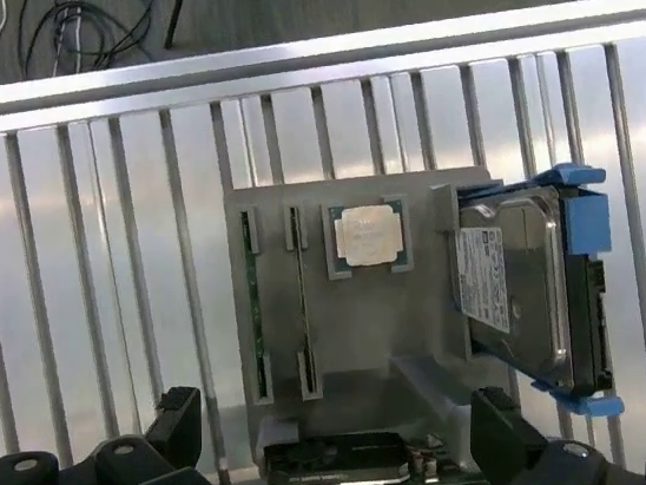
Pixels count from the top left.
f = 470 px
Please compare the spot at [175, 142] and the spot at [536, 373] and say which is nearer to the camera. It looks like the spot at [536, 373] is nearer.
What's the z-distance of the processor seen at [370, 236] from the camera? Roughly 34.5 cm.
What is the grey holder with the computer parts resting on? The grey holder is on a ridged silver metal surface.
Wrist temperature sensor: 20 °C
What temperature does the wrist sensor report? 20 °C
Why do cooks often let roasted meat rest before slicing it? Resting helps the meat keep more of its juices when it is cut.
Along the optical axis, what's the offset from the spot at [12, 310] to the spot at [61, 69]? Around 82.4 cm deeper.
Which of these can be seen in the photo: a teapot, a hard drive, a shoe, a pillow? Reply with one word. Drive
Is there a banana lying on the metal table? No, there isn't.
